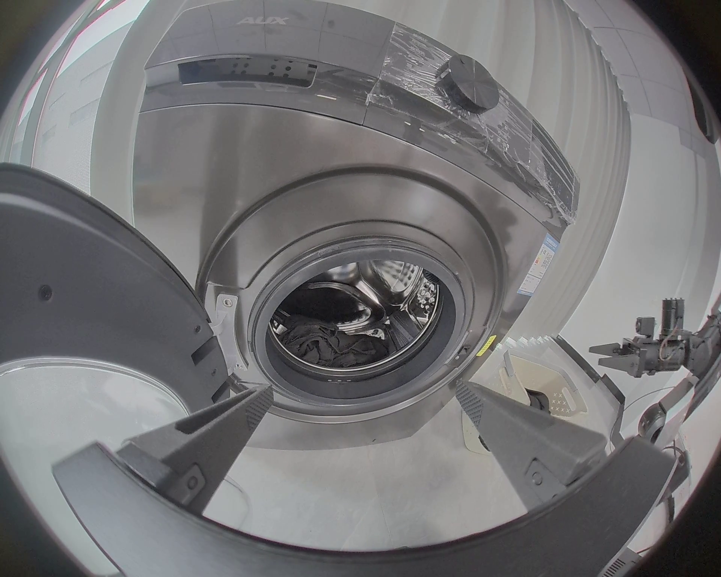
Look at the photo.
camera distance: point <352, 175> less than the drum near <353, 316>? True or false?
true
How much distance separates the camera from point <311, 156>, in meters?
0.134 meters or so.
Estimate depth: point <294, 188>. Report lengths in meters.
Estimated at 0.148 meters.
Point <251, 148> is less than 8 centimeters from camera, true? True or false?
false
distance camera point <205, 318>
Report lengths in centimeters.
Roughly 15.4 centimeters from the viewpoint.
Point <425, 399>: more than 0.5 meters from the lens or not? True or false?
false
